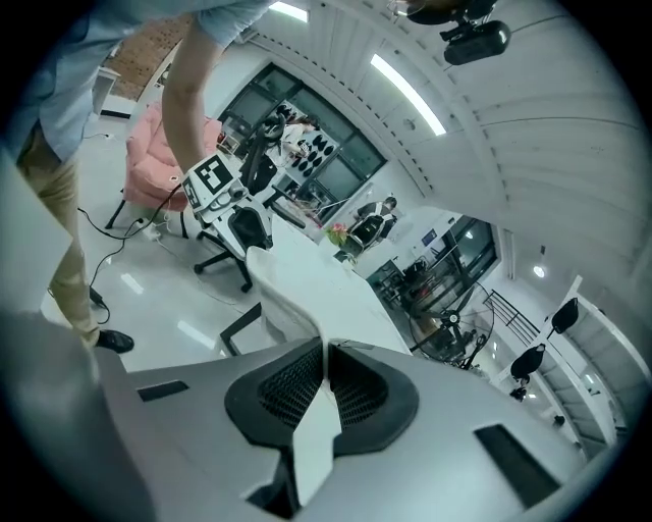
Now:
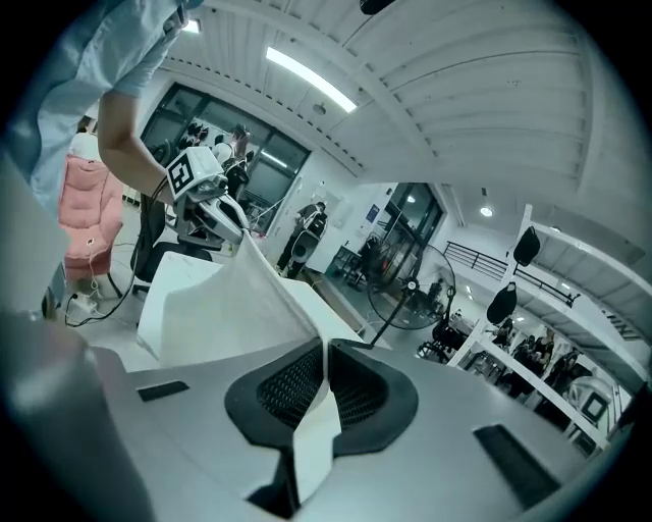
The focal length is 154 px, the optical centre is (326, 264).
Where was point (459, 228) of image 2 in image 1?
[508, 280]
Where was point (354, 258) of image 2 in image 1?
[397, 275]
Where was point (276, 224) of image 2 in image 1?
[336, 220]
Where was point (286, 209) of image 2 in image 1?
[351, 209]
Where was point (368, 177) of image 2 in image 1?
[435, 201]
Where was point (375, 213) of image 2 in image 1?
[431, 238]
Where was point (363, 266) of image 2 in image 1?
[402, 286]
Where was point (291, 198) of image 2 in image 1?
[358, 200]
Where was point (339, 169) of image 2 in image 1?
[409, 185]
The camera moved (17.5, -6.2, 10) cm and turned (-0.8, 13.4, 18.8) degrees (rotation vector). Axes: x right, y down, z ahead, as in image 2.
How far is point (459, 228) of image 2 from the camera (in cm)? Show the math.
Match in image 1: (508, 280)
Lens distortion: too large to triangulate
Depth by eye ≈ 568.2 cm
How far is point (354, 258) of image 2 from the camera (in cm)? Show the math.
Match in image 1: (397, 275)
Lens distortion: small
Without the rotation = (397, 275) rotated by (0.8, -13.4, -18.8) degrees = (357, 256)
Parallax in x = 357 − 354 = 3 px, too small to triangulate
Depth by eye ≈ 416.0 cm
